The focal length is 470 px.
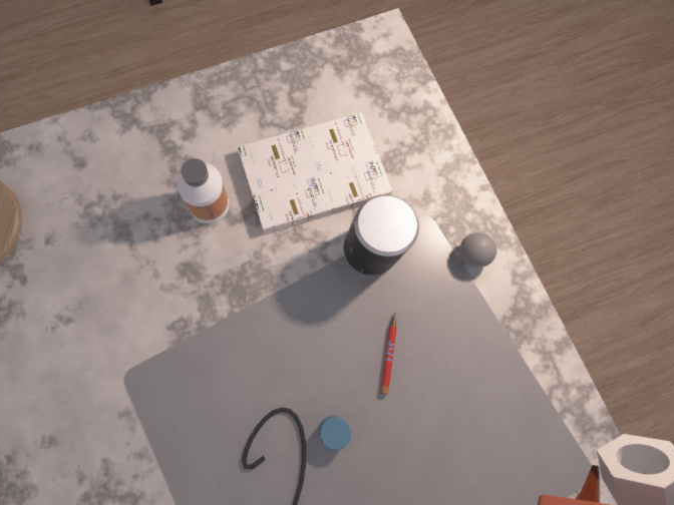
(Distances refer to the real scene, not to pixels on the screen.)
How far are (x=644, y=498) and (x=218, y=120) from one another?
0.62 metres

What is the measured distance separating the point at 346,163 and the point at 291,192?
0.09 metres

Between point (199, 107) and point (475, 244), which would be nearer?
point (475, 244)

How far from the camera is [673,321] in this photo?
53.31 inches

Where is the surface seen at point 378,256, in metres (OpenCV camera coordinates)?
(0.046, 0.004, 0.534)

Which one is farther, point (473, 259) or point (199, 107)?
point (199, 107)

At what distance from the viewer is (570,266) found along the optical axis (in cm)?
136.5

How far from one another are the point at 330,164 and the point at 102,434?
450 millimetres

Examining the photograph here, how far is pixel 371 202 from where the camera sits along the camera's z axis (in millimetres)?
541

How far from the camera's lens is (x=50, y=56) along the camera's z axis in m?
1.37

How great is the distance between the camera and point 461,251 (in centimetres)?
62.6

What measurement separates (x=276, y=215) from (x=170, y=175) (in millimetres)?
165

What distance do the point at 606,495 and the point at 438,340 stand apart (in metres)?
0.26

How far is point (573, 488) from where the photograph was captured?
591 mm

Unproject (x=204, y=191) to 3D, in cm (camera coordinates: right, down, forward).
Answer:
(-15.8, -7.2, 54.5)

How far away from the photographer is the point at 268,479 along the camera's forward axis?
0.56 meters

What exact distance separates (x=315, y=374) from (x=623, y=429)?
1049mm

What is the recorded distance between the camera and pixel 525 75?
4.967 feet

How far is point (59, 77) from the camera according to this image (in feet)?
4.44

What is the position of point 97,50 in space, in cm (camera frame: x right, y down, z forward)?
(-73.9, -62.6, 139.0)
